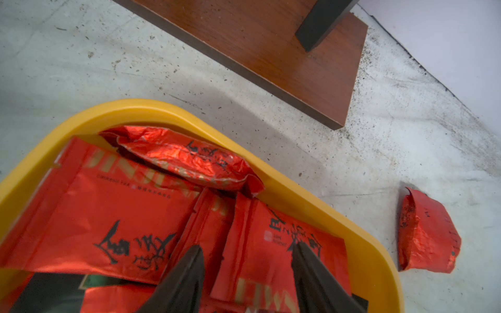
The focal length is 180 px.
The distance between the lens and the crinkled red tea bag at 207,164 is 100 millimetres.
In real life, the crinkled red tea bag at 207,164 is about 94 millimetres long.
